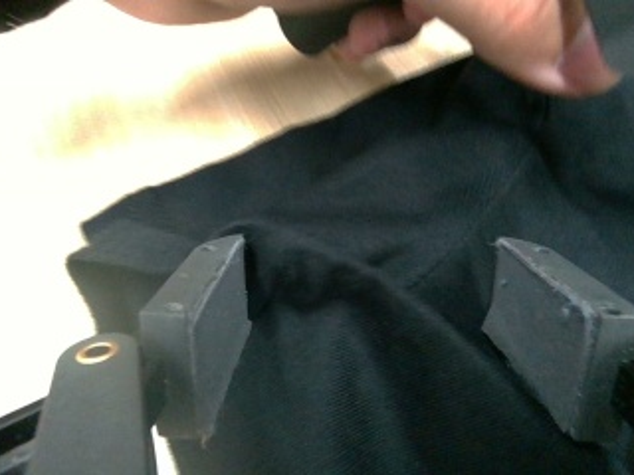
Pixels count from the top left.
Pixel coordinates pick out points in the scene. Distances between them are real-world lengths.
What's the distance between the spot at pixel [191, 40] and the spot at pixel [393, 34]? A rough figure will do. Spell it out.
Nine centimetres.

If I'm looking through this camera, how far away is the spot at pixel [58, 121]? A rough figure will do. Spell it out.
Fifteen centimetres.

So which is further, the spot at pixel [393, 34] or the spot at pixel [274, 24]?
The spot at pixel [274, 24].

i need the depth for the spot at pixel [587, 26]
A rough figure will do. Spell it out.
Nine centimetres.

